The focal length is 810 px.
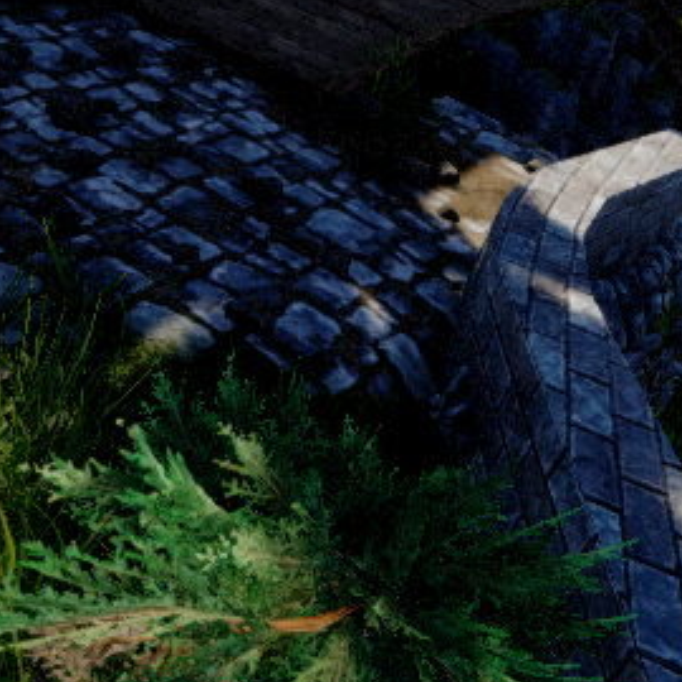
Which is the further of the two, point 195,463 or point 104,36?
point 104,36

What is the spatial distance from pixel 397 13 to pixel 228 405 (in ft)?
27.8

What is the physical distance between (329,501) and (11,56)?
494 centimetres

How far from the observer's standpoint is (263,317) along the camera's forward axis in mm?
3919

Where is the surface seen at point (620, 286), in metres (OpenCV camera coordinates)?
(2.05, -0.43, 6.09)

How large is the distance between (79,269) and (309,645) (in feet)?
9.21

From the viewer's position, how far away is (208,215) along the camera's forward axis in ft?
15.4

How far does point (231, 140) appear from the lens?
18.3 feet

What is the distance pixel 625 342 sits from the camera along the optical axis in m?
6.05

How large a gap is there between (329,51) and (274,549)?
6.82 meters

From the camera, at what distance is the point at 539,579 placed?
208 cm

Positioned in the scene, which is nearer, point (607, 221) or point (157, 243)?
point (157, 243)

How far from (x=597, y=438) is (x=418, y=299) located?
1773mm

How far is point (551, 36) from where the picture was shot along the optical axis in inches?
441

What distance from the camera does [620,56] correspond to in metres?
12.6

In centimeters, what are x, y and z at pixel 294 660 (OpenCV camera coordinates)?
(-10, 61, 165)

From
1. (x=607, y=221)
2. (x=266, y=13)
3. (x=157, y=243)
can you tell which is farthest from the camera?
(x=266, y=13)

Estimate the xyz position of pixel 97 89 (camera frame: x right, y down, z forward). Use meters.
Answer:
(-1.77, -1.83, 5.58)

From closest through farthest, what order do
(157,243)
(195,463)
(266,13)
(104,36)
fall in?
(195,463), (157,243), (104,36), (266,13)

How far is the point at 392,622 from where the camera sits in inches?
64.1

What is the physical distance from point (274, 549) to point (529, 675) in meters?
0.61

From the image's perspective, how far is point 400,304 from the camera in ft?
15.0
